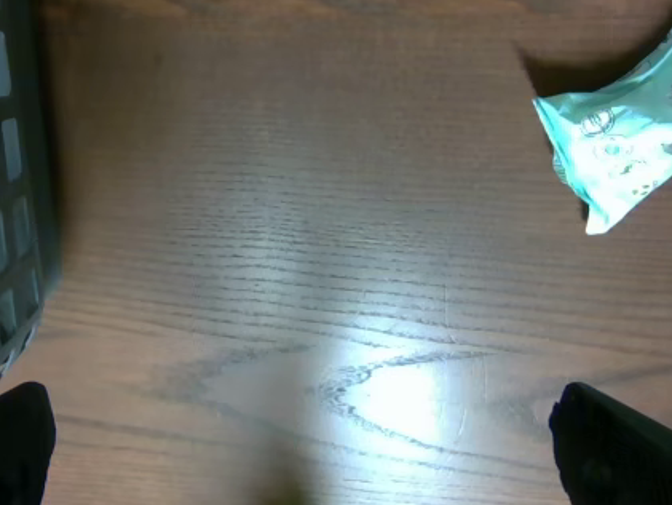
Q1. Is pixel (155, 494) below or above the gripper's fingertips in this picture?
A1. below

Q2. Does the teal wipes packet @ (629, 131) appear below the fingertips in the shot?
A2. no

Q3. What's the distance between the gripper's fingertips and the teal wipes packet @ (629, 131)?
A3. 19.8cm

